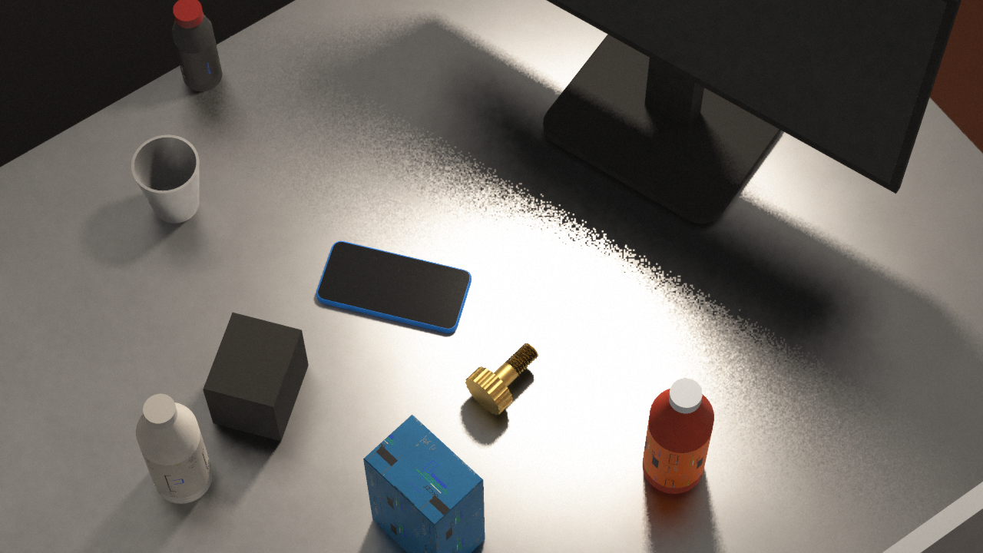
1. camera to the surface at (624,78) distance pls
2.29 metres.
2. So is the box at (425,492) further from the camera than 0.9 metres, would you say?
Yes.
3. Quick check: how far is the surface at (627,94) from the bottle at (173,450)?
0.65 metres.
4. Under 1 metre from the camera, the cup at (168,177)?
No.
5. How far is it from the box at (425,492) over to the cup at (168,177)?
0.52 metres.
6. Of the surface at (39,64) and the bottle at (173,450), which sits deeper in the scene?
The surface at (39,64).
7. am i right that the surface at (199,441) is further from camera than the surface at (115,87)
No.
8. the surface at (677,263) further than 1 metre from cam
Yes.
